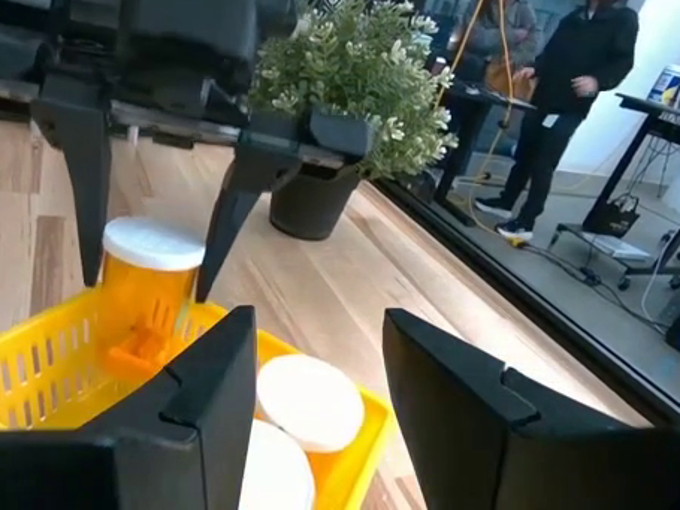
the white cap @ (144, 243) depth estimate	20 centimetres.
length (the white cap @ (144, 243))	4 centimetres.
